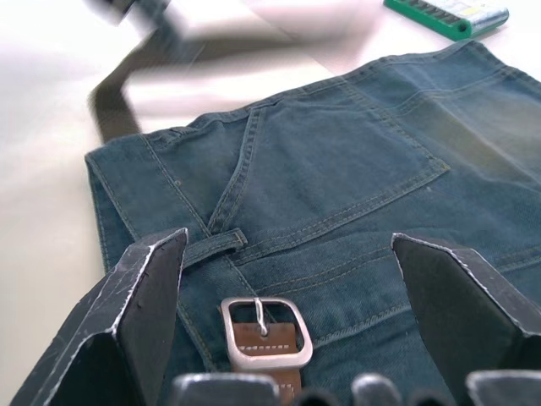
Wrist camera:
Between the spot at pixel (158,204) and the buckle near (263,331), what's the distance? Answer: about 11.0 cm
Measured from the camera, is the spot at pixel (146,192) farther than the buckle near (263,331)? Answer: yes
what is distance between the spot at pixel (146,192) and the spot at pixel (330,196) Answer: about 12.9 cm
The spot at pixel (496,35) is further than the spot at pixel (219,263) by how much? Answer: about 26.0 cm
